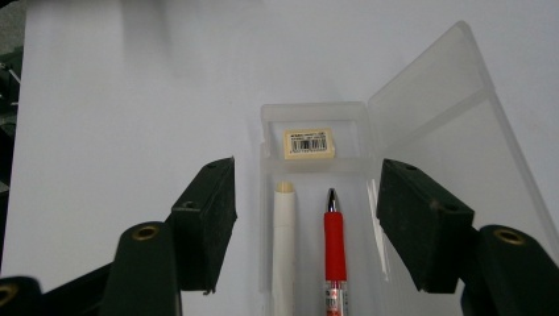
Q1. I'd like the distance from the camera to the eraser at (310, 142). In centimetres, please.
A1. 18.7 cm

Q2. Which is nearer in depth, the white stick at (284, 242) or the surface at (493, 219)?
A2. the surface at (493, 219)

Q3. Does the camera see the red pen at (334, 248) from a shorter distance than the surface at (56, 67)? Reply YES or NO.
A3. YES

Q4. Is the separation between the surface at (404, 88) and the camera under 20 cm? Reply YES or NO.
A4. YES

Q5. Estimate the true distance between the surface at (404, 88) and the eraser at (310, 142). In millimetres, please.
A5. 64 mm

